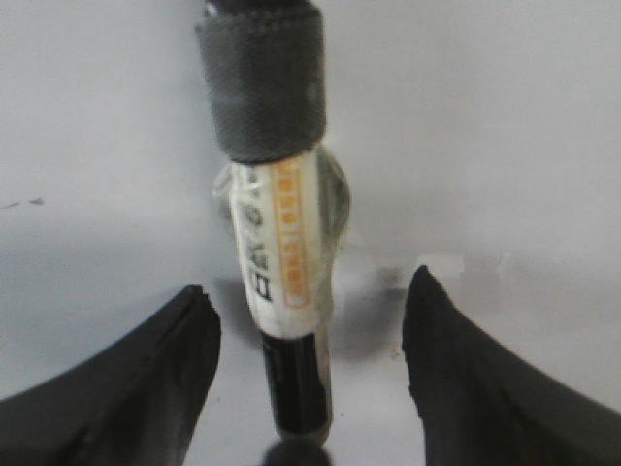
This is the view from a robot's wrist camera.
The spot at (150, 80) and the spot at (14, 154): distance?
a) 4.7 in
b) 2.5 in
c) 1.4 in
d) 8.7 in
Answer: c) 1.4 in
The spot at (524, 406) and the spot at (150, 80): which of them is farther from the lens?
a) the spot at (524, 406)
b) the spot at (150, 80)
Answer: b) the spot at (150, 80)
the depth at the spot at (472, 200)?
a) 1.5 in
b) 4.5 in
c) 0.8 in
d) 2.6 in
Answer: b) 4.5 in
